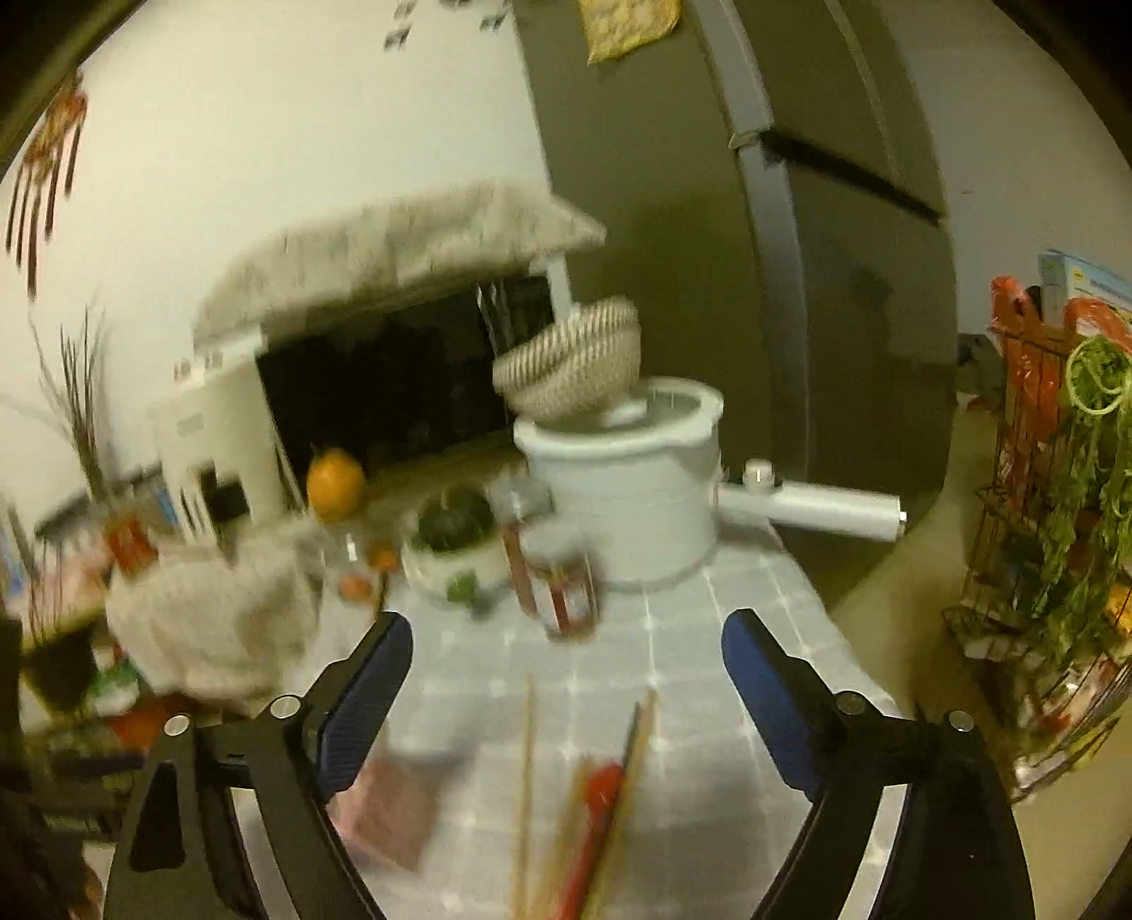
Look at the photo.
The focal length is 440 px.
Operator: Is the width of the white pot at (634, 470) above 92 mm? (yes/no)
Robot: Yes.
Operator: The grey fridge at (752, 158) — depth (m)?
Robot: 0.375 m.
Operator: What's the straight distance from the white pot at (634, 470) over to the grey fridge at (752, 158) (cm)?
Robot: 42.3 cm.
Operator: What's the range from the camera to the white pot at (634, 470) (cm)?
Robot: 39.2 cm.
